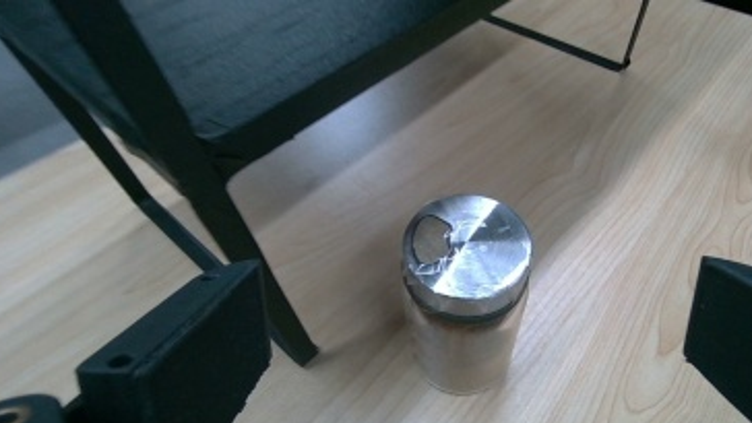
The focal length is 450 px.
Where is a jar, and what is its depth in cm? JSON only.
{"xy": [465, 300], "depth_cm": 22.8}
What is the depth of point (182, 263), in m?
0.399
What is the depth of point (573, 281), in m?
0.382
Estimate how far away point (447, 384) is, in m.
0.313
